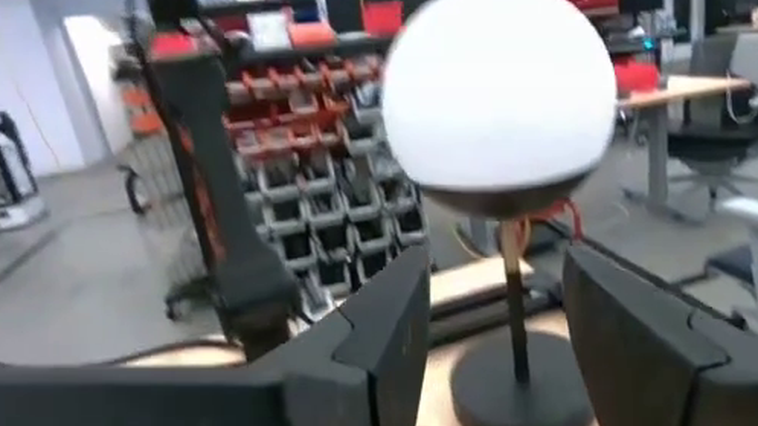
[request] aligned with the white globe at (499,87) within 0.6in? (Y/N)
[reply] N
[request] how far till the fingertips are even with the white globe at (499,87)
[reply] Measured along the approach axis, the fingertips are short of the white globe at (499,87) by 259mm.
